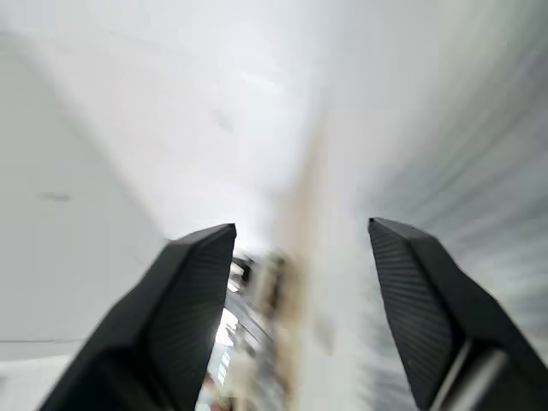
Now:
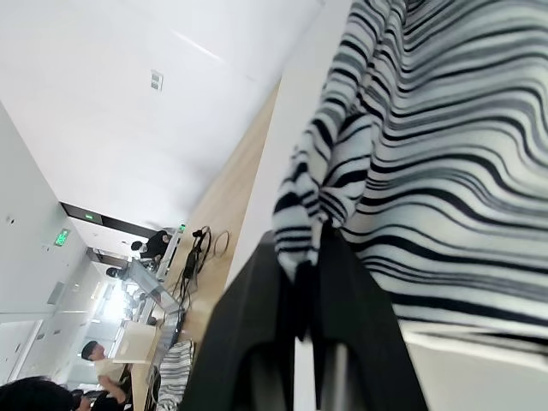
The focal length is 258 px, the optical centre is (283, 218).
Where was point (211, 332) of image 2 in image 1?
on the gripper
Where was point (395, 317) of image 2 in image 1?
on the gripper
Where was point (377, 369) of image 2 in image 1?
on the gripper
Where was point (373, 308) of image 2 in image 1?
on the gripper
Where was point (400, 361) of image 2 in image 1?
on the gripper
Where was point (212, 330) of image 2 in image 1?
on the gripper
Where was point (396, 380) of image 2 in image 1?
on the gripper
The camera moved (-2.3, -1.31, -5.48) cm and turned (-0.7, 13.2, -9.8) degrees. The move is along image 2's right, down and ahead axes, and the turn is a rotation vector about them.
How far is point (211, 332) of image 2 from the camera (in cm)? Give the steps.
In image 1: it moves with the camera, so can't triangulate
Estimated depth ≈ 5.8 cm
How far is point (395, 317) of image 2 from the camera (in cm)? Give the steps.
In image 1: it moves with the camera, so can't triangulate
Estimated depth ≈ 5.8 cm
